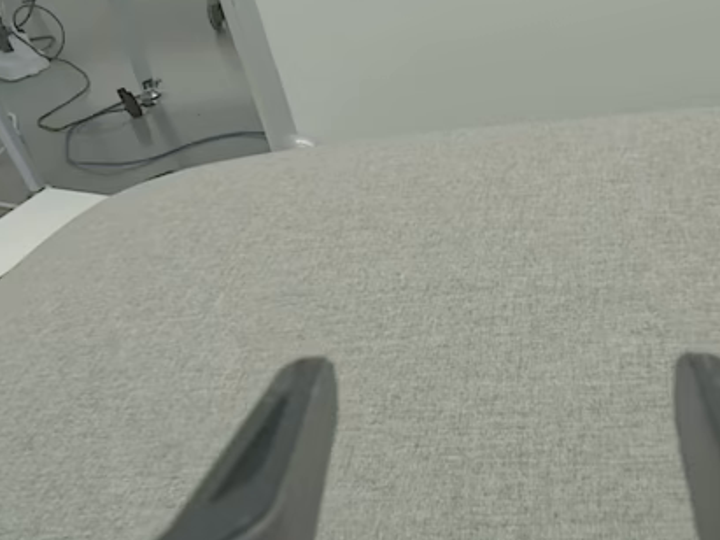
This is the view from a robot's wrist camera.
Estimate the camera's range to pixel <37, 11>. No need to be exact. Tell me briefly.
The estimated depth of pixel <37, 11> from the camera is 2334 mm.

Estimate the camera's range to pixel <242, 44>. No need to be exact. Tell me briefly.
The estimated depth of pixel <242, 44> from the camera is 723 mm.

Estimate the camera's range to pixel <218, 407>. No need to be exact. Tell me briefly.
The estimated depth of pixel <218, 407> from the camera is 290 mm.

Estimate the camera's range to pixel <197, 125>. No need to be exact. Tell me briefly.
The estimated depth of pixel <197, 125> from the camera is 1523 mm.

